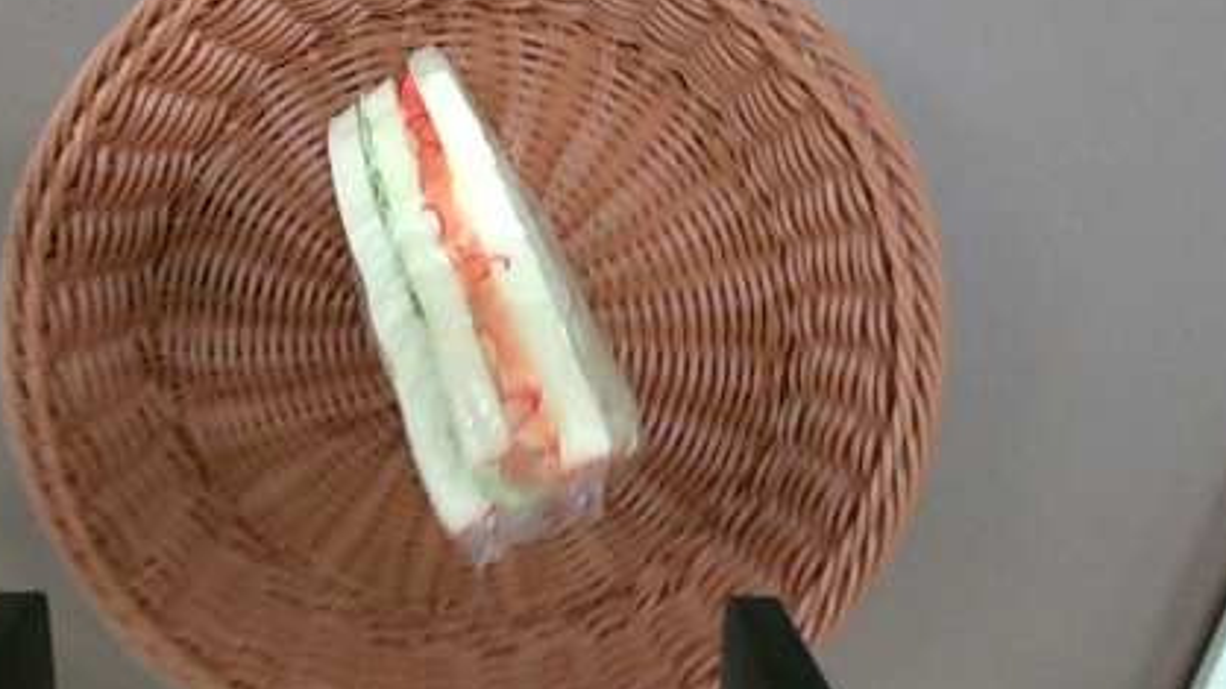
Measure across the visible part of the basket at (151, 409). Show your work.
True size ≈ 29.1 cm
Opposite edges: (100, 606), (844, 48)
Apparent size = √((844 - 100)² + (606 - 48)²) = 930 px
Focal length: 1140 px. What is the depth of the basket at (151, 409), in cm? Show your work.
Depth = focal length · true size / apparent size = 1140 · 29.1 / 930 = 35.7 cm
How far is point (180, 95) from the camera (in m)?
0.362
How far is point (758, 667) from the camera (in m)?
0.125
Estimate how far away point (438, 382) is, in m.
0.293
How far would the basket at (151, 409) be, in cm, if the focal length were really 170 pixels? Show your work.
Depth = focal length · true size / apparent size = 170 · 29.1 / 930 = 5.3 cm
